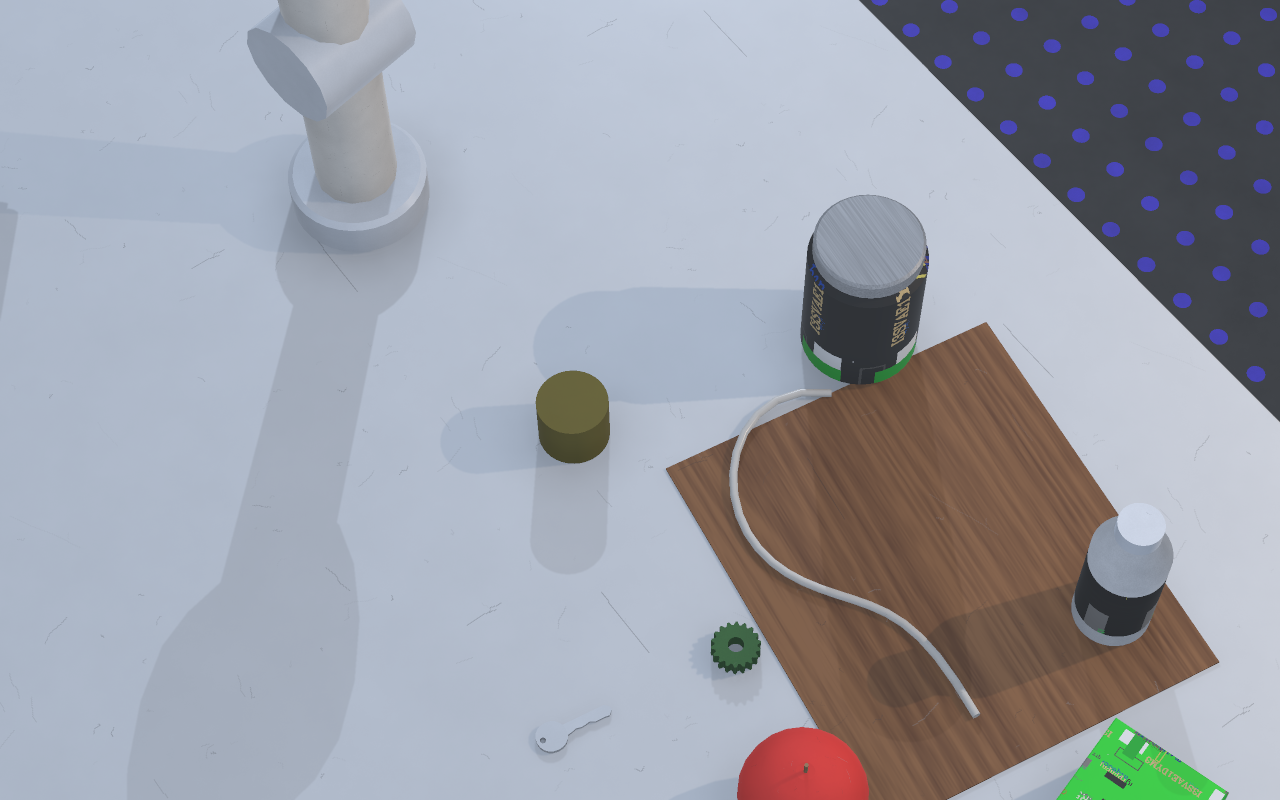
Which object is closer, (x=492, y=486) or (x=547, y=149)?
(x=492, y=486)

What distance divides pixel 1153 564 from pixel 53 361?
773 mm

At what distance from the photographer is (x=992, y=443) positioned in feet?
5.66

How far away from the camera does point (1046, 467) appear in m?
1.71

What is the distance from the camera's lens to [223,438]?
1.73 m

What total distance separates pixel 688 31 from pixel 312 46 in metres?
0.38

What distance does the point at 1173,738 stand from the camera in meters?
1.62

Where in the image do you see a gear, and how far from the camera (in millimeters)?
(730, 656), 1636 millimeters

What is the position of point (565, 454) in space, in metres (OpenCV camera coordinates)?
(-0.051, 0.037, 1.711)

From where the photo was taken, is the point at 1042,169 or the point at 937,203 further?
the point at 1042,169

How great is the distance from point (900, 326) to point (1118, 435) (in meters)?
0.18

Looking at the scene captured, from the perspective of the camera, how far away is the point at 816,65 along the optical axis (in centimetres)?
188.9

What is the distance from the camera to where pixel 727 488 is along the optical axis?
170.9 centimetres

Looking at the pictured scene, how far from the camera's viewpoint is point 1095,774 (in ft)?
5.03

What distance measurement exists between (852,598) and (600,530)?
177 millimetres

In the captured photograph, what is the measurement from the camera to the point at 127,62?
1898mm

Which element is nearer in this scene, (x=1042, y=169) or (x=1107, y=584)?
(x=1107, y=584)

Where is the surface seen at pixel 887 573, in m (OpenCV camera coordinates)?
(0.165, 0.116, 1.675)
